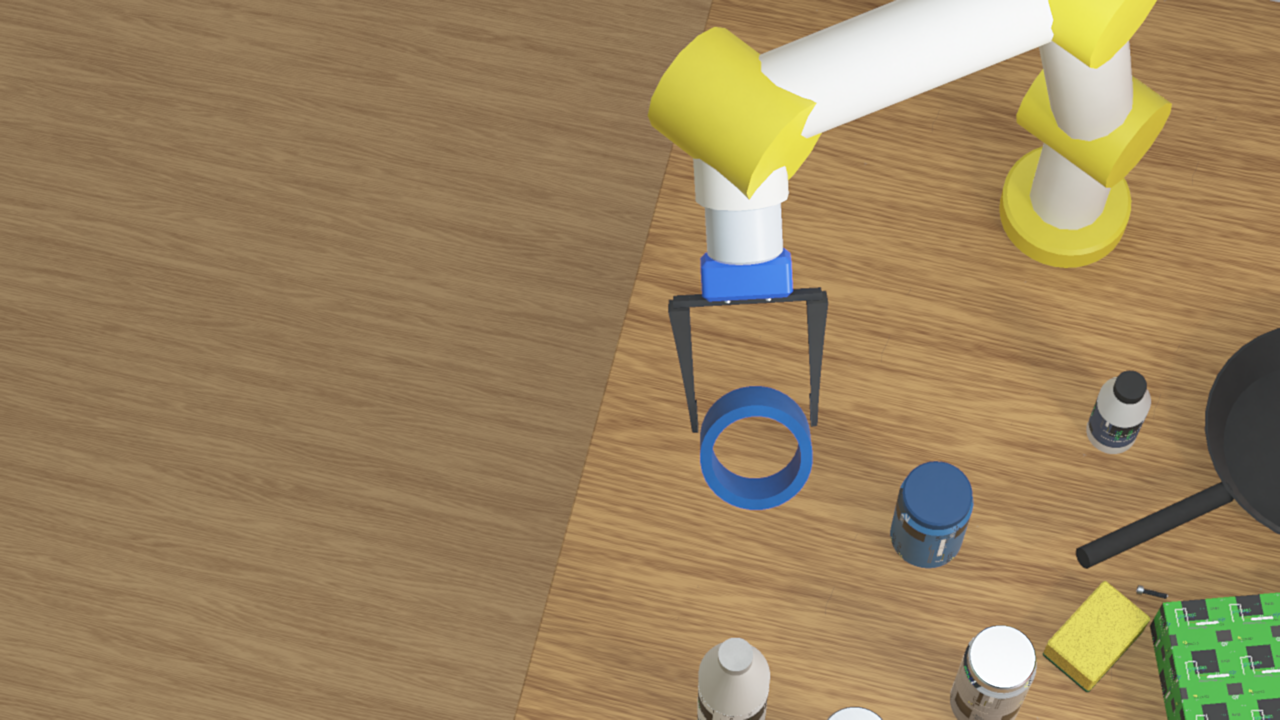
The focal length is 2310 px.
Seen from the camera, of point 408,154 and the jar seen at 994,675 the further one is point 408,154.
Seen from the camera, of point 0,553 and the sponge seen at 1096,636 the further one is point 0,553.
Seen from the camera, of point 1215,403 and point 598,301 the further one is point 598,301.
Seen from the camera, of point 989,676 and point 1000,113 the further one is point 1000,113.
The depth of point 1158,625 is 2.16 m.
